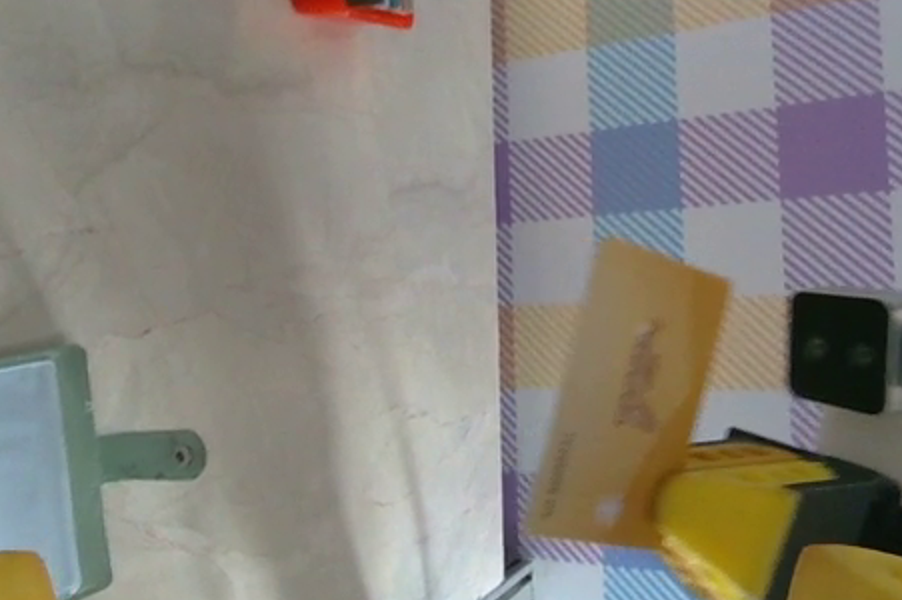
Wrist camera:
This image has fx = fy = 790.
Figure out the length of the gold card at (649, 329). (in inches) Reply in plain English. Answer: Taking its longest dimension, the gold card at (649, 329) measures about 3.3 inches.
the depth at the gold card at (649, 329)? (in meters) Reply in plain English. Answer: In camera coordinates, the gold card at (649, 329) has a depth of 0.224 meters.
